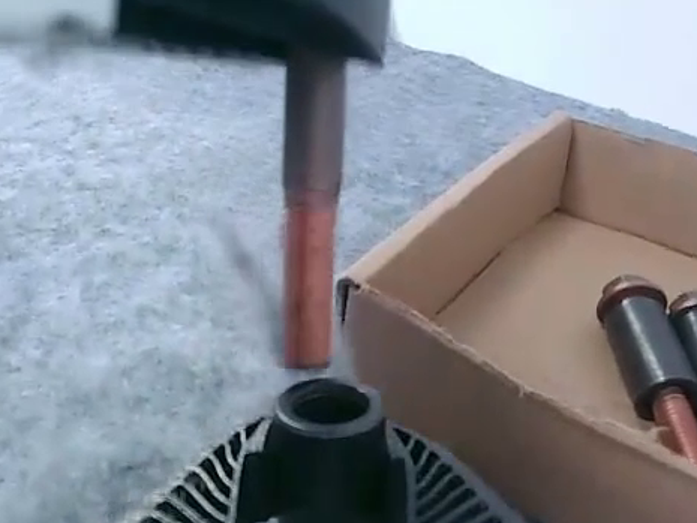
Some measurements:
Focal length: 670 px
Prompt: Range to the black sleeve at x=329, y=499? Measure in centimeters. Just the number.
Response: 10.4

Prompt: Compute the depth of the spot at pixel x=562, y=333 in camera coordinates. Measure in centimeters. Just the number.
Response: 21.6

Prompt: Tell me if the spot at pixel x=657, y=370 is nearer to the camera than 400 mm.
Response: Yes

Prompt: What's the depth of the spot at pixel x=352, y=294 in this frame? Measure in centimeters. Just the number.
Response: 15.8

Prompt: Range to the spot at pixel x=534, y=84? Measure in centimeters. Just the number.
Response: 42.8

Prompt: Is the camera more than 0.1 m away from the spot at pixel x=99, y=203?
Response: Yes

